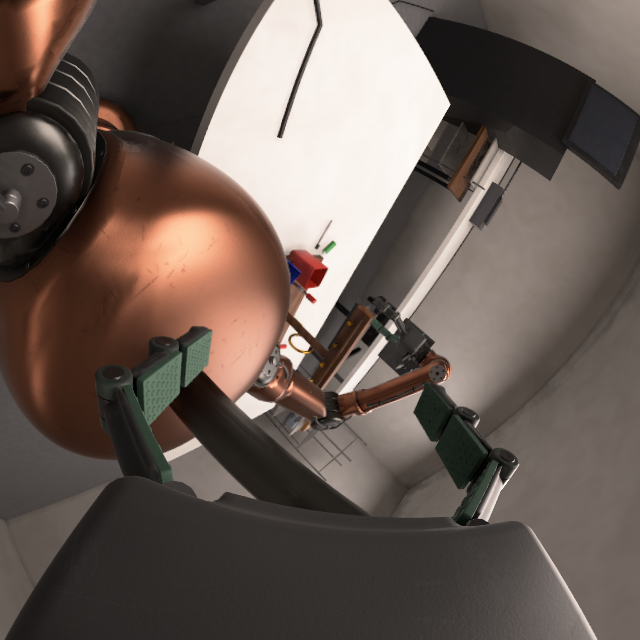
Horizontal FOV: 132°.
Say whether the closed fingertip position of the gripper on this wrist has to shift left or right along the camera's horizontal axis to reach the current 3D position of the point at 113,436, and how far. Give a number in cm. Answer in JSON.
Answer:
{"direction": "left", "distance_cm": 6.6}

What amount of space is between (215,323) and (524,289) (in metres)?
3.64

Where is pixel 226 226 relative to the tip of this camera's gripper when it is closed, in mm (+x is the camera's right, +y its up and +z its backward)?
(-72, 107, -32)

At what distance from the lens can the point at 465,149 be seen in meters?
1.97

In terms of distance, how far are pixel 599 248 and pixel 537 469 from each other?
8.578 feet

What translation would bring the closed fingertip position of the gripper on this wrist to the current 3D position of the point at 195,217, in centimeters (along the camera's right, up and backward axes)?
(-8.7, 10.6, -0.5)

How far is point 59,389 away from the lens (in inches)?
5.11

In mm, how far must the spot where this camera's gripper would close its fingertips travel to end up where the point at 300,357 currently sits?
1688

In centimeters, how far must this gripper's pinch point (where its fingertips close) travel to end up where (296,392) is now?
45.5

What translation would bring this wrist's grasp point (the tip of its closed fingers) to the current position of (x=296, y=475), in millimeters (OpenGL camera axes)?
(-18, -89, -28)

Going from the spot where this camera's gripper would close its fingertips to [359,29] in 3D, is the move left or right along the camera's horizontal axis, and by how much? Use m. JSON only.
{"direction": "right", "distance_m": 0.109}

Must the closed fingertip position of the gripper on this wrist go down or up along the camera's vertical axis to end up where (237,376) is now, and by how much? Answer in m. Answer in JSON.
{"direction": "down", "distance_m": 0.038}

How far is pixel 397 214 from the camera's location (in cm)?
318.4

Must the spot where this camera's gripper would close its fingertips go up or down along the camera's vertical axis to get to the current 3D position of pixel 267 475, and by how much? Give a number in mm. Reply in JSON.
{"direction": "down", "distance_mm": 87}

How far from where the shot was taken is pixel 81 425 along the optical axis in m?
0.16

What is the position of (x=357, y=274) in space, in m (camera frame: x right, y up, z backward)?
(0.490, 0.594, -3.560)

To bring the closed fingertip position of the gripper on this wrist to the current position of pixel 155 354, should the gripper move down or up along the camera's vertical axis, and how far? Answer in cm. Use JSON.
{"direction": "up", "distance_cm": 1.8}

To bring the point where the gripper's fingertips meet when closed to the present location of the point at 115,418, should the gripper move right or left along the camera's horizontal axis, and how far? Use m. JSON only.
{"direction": "left", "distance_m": 0.068}

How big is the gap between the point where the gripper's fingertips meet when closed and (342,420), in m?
0.65

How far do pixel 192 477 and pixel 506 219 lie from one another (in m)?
5.21
